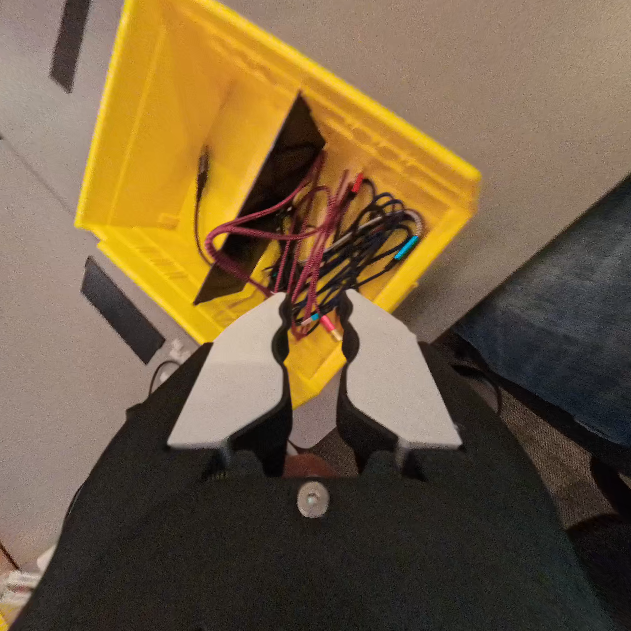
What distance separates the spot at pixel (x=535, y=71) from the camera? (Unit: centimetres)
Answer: It's about 19.7 centimetres away.
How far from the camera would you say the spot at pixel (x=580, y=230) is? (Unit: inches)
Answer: It's 8.8 inches away.
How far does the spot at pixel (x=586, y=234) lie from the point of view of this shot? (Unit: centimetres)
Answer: 22.1 centimetres, roughly.
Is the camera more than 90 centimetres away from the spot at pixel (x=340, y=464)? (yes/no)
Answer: Yes
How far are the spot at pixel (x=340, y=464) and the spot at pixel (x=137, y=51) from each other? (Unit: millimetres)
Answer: Roughly 1302 millimetres in a straight line.
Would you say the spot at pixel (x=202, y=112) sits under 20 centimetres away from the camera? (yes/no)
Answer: No
